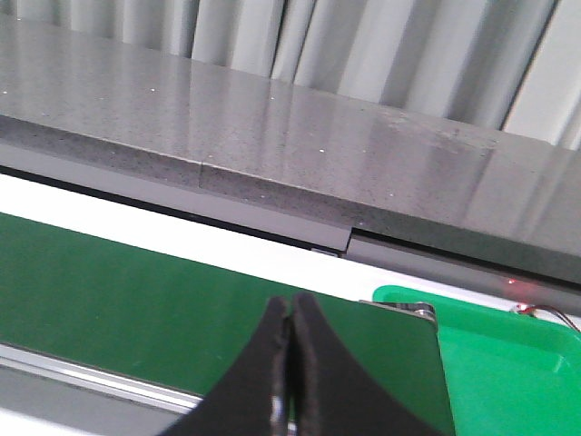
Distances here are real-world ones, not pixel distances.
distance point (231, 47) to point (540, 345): 0.949 m
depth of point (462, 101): 1.099 m
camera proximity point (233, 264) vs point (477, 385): Point (477, 385)
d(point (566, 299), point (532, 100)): 0.612 m
